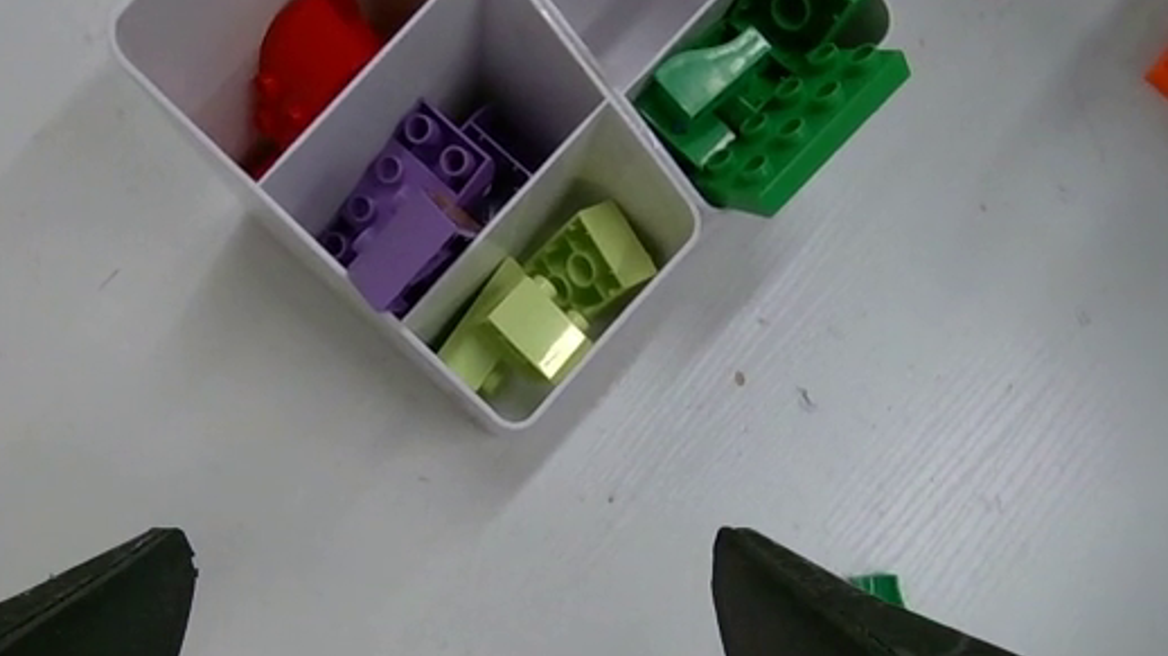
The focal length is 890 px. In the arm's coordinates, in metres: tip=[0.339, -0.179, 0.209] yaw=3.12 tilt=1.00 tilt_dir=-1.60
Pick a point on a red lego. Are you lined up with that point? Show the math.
Red lego: pixel (321, 39)
Going straight down, the gripper lands at: (464, 547)
Offset right in the image ~ -0.041 m
Offset up in the image ~ 0.154 m
Image right, in the arm's axes = (cos(yaw), sin(yaw)) = (cos(3.12), sin(3.12)) = (-1.000, 0.022)
Image up, in the arm's axes = (-sin(yaw), cos(yaw)) = (-0.022, -1.000)
Move = offset right * image right + offset up * image up = -0.041 * (-1.000, 0.022) + 0.154 * (-0.022, -1.000) = (0.038, -0.155) m
Target = tip + move = (0.339, -0.179) + (0.038, -0.155) = (0.377, -0.334) m
Distance to move = sqrt(0.038**2 + (-0.155)**2) = 0.160 m
Lined up (within 0.02 m)? 0.160 >= 0.02, so no
